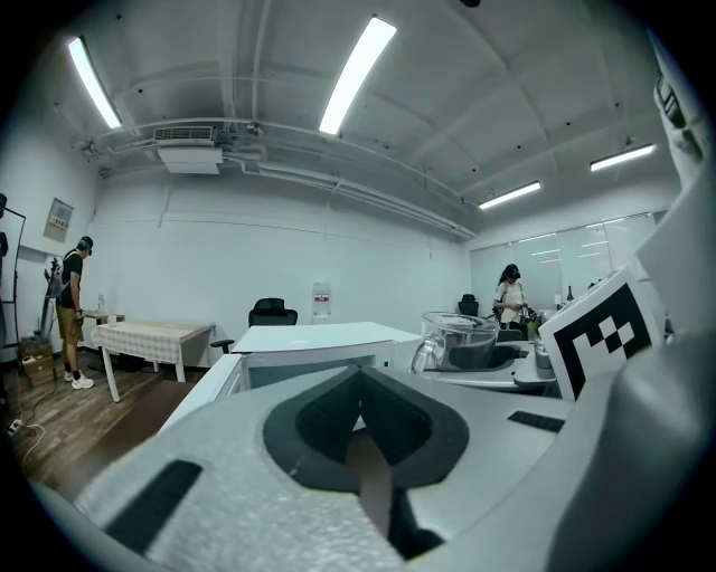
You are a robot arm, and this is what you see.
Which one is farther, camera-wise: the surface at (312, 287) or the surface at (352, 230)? The surface at (352, 230)
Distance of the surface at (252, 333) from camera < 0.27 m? No
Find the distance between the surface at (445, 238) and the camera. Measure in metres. 4.0 m
